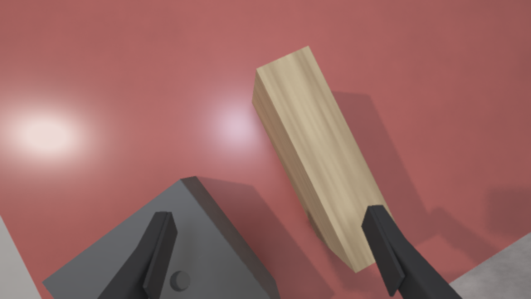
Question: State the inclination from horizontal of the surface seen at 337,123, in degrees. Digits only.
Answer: 0

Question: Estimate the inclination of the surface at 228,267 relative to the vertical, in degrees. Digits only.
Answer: 90

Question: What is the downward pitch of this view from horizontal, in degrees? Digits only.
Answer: 84

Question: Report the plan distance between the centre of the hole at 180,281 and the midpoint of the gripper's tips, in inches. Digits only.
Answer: 2.7

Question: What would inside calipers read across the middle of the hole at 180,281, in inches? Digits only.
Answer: 0.5

